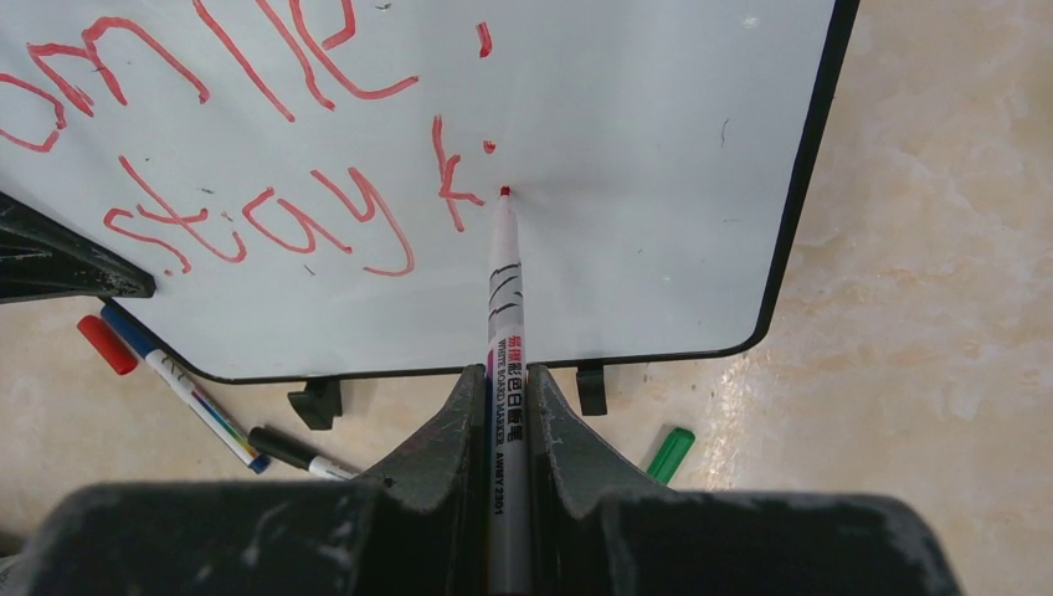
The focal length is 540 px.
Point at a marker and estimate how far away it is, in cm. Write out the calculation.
Location: (188, 391)
Endpoints: (105, 306), (264, 468)
Size in pixels = √((264 − 105)² + (468 − 306)²) = 227 px
Actual size ≈ 14.1 cm
Distance from the camera = focal length × actual size / size in pixels = 540 × 14.1 / 227 = 33.5 cm
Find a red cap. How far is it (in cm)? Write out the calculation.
Location: (97, 332)
Endpoints: (84, 318), (130, 370)
Size in pixels = √((130 − 84)² + (370 − 318)²) = 69 px
Actual size ≈ 4.4 cm
Distance from the camera = focal length × actual size / size in pixels = 540 × 4.4 / 69 = 34.4 cm
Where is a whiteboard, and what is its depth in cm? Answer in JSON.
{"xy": [276, 143], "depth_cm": 16.8}
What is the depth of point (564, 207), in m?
0.182
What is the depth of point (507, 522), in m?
0.090
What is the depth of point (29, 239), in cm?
19.8
